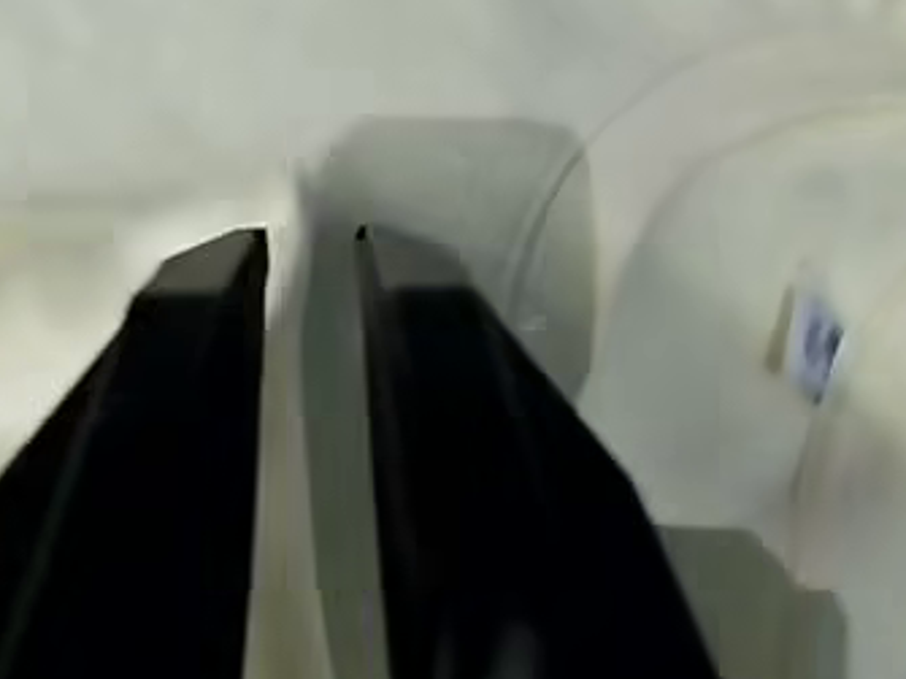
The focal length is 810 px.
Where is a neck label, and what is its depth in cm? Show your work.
Pixel: (809, 344)
Endpoints: (805, 397), (819, 292)
Span in pixels = sqrt((819 - 805)^2 + (397 - 292)^2) = 106 px
True span: about 1.8 cm
Distance from the camera = focal length * true span / span in pixels = 810 * 1.8 / 106 = 13.8 cm
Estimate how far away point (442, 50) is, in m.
0.149
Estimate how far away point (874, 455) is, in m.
0.138
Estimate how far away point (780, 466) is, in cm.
13.0
